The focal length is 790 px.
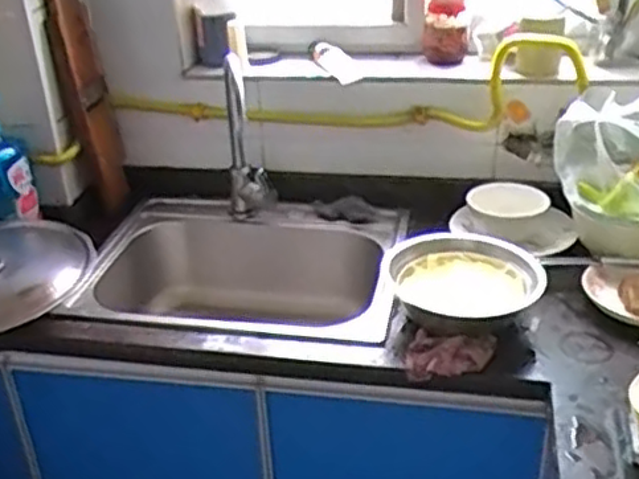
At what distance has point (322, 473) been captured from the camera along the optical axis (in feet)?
4.366

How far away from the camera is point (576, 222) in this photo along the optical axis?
135.5 cm

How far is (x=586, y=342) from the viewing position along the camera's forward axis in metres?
1.150

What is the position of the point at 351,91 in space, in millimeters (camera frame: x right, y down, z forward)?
(58, -268, 1437)

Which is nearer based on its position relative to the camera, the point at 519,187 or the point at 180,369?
the point at 180,369

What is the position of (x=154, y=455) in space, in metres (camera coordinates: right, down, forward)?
(-0.296, 0.387, 1.404)

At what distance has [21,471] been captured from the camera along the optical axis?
1397 mm

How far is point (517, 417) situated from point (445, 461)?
0.158 meters

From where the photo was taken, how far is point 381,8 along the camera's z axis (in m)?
1.980

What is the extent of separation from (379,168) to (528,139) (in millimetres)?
279

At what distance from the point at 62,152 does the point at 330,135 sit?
18.96 inches

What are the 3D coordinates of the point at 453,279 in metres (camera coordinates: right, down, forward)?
(0.208, 0.063, 1.233)

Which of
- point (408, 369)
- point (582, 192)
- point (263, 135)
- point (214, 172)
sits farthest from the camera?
point (214, 172)

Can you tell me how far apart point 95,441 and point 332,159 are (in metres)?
0.666

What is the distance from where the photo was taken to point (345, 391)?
118.3cm

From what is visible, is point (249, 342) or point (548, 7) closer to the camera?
point (249, 342)

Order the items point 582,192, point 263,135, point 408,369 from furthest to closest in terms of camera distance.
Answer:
point 263,135
point 582,192
point 408,369

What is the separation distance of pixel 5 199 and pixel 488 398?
0.864 meters

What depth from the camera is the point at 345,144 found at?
58.16 inches

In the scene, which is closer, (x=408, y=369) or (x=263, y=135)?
(x=408, y=369)

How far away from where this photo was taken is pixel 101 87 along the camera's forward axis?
4.573ft

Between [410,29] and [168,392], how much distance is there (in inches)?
32.25

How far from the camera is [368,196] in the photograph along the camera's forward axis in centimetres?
150.1
